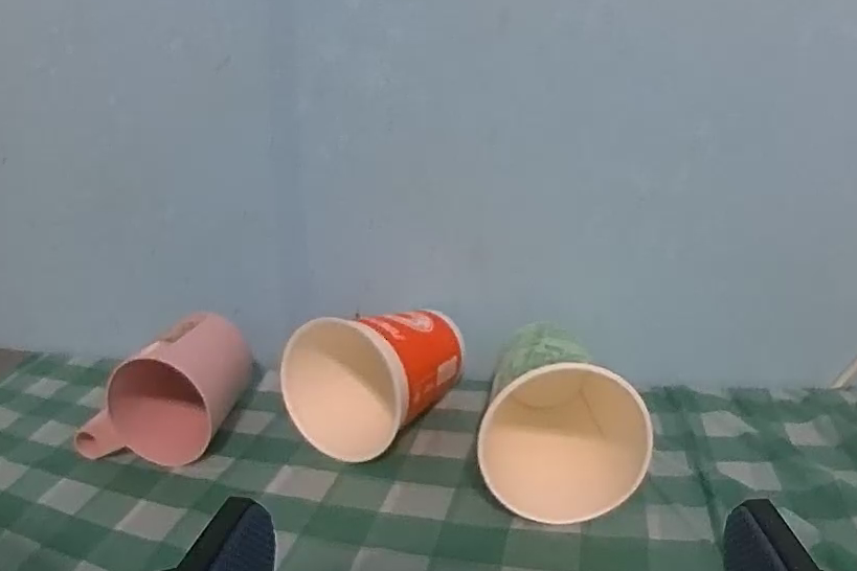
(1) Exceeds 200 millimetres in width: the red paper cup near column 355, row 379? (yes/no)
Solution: No.
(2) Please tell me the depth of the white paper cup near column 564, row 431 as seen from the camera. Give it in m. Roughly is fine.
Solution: 0.37 metres.
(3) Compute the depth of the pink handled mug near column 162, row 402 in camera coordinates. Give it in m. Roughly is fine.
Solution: 0.40 metres.
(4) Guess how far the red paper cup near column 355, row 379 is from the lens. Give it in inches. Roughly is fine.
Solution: 16 inches.
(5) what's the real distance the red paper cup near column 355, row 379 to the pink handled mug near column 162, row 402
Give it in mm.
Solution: 139 millimetres.
